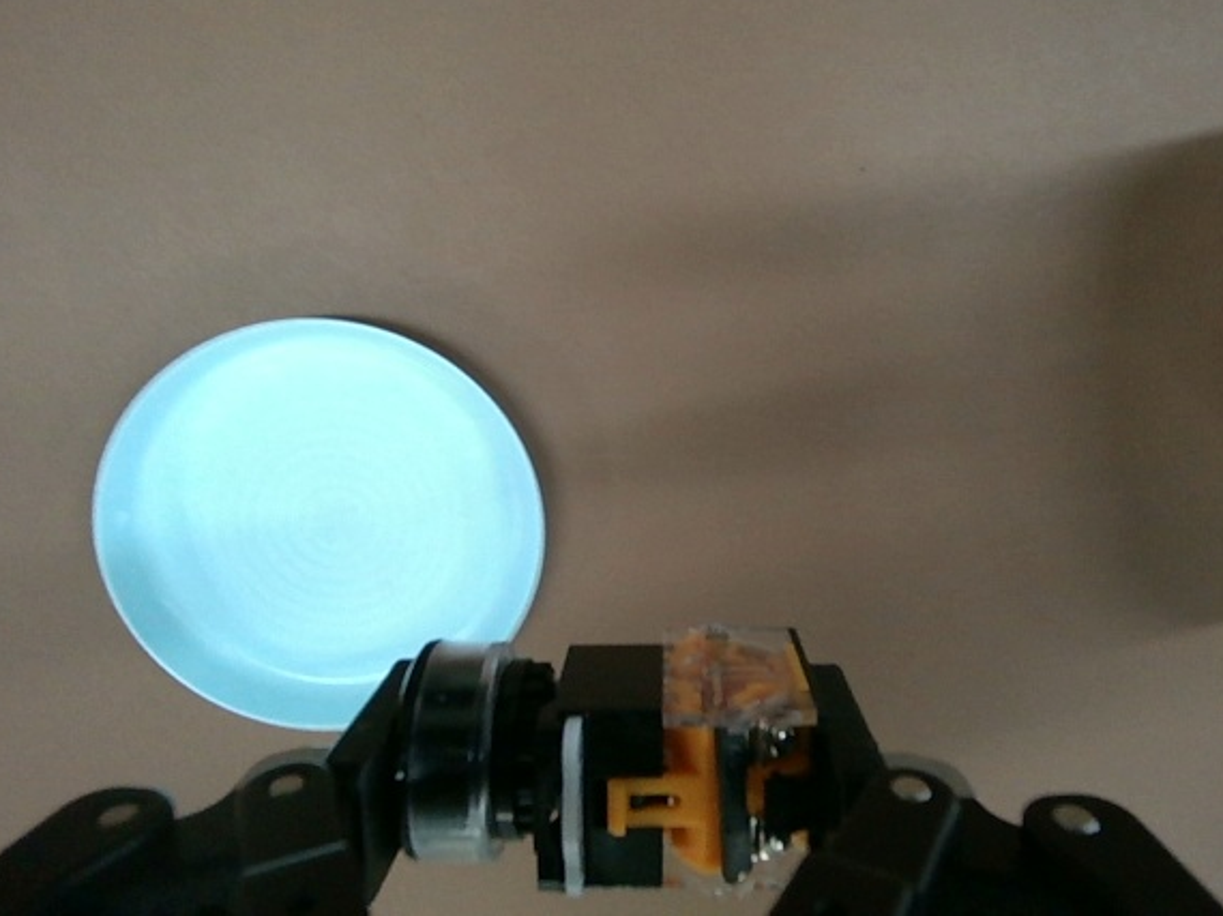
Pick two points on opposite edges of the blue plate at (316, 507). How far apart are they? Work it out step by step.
True size ≈ 18.3 cm
Opposite edges: (120, 615), (502, 414)
Size in pixels = √((502 - 120)² + (615 - 414)²) = 432 px
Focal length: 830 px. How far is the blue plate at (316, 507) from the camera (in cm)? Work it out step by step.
Distance from the camera = focal length × true size / size in pixels = 830 × 18.3 / 432 = 35.2 cm
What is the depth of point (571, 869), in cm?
11.9
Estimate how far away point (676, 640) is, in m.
0.14
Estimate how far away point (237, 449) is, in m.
0.35
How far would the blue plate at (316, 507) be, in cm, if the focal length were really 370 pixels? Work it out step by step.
Distance from the camera = focal length × true size / size in pixels = 370 × 18.3 / 432 = 15.7 cm
